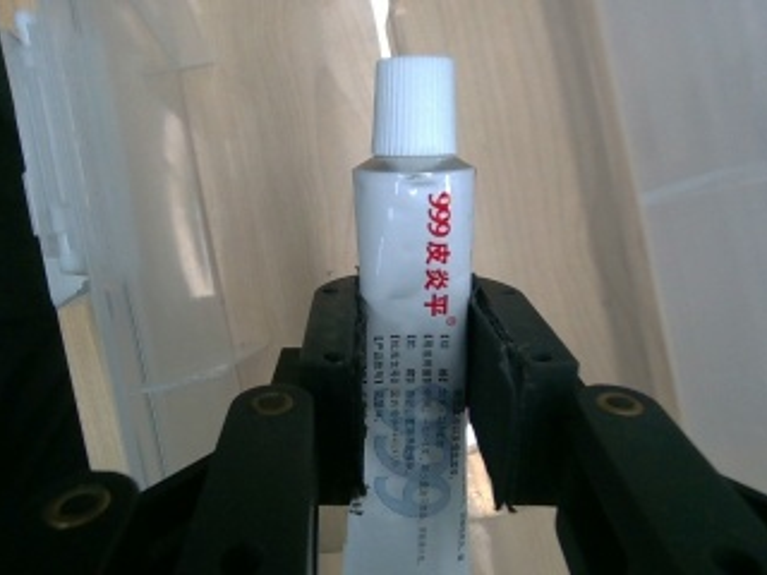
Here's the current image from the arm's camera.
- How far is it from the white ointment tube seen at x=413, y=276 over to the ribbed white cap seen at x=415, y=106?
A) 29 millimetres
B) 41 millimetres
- A
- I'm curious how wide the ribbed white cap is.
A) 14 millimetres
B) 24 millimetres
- A
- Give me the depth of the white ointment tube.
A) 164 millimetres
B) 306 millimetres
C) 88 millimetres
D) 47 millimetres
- C
